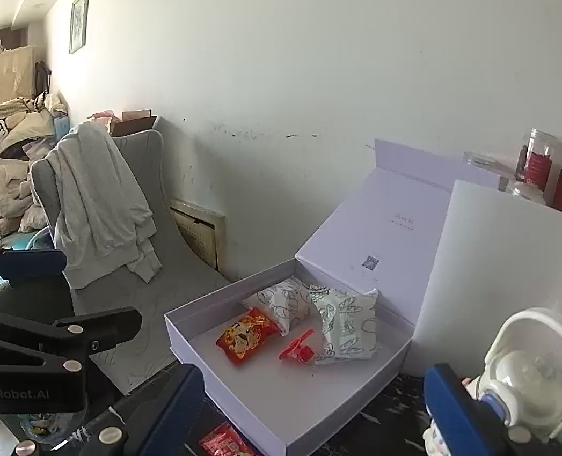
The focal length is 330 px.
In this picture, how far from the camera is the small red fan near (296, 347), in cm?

Maybe 37.1 cm.

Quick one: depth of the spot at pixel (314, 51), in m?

Close to 0.658 m.

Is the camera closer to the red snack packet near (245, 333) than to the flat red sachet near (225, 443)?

nope

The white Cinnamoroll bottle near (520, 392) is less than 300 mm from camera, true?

yep

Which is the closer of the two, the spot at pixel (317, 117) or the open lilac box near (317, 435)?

I'd say the open lilac box near (317, 435).

